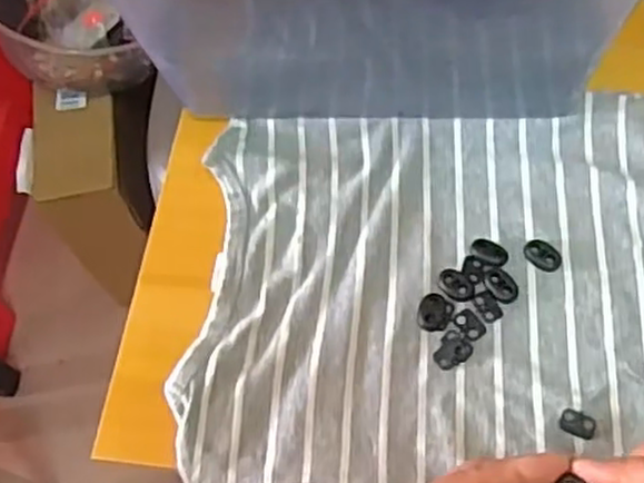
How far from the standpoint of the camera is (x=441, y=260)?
47.5cm

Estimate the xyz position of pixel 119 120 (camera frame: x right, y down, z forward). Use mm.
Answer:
(-205, -122, 841)

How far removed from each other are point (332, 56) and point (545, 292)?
20.1 centimetres

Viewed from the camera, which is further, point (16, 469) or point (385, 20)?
point (16, 469)

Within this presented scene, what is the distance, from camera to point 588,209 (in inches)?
18.91

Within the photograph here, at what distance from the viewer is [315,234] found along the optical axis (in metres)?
0.487

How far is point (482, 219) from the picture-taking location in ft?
1.590

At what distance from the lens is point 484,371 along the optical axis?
0.444m

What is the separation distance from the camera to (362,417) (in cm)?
43.8

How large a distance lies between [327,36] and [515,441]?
0.278 meters

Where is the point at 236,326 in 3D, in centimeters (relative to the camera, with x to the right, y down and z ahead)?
(-4.8, 4.8, 46.4)

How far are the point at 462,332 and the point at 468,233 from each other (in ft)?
0.204

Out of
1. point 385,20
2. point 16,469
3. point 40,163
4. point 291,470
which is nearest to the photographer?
point 291,470

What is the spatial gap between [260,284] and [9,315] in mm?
661

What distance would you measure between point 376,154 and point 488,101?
3.14 inches

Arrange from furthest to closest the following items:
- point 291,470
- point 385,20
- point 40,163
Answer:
1. point 40,163
2. point 385,20
3. point 291,470

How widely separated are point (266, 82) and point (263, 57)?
1.7 cm

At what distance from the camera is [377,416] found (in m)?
0.438

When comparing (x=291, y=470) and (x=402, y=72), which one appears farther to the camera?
(x=402, y=72)

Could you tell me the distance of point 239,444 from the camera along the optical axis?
0.435m

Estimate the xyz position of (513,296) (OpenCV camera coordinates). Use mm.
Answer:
(108, 31, 459)

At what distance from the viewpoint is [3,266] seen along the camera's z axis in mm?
1032

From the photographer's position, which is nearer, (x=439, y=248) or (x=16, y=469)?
(x=439, y=248)
